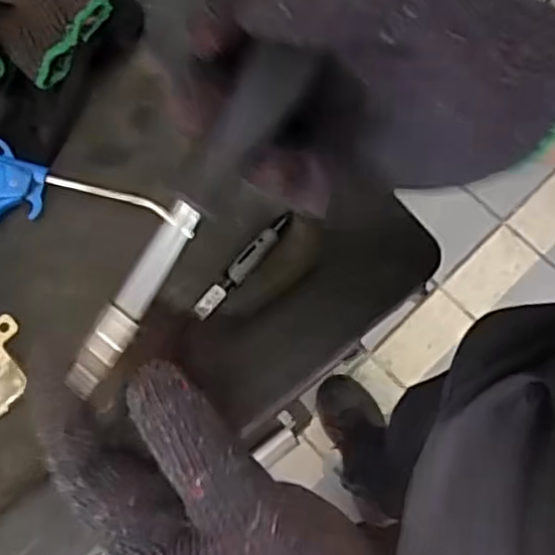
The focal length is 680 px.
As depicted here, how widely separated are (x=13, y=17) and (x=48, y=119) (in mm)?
64

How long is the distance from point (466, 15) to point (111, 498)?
0.661 ft

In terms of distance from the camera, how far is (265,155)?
0.804ft

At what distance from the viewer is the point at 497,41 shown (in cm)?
23.0

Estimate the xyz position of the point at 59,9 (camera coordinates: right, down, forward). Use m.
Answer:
(-0.126, -0.155, 0.379)

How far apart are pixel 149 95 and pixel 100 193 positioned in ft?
0.261

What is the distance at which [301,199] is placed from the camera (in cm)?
25.6

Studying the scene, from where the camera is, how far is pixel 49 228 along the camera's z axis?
41.0 centimetres

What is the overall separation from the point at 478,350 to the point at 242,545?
0.426 m

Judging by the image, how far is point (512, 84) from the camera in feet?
0.786

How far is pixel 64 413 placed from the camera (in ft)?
0.831

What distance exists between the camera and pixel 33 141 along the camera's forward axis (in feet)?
1.356

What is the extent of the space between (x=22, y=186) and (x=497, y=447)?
0.331 m

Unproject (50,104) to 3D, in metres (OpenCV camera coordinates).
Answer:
(-0.145, -0.111, 0.420)

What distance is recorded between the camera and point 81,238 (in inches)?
16.30

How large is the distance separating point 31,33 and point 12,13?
0.066ft

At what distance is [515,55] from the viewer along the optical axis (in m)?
0.235

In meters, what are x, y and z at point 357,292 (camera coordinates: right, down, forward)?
(0.043, 0.008, 0.402)
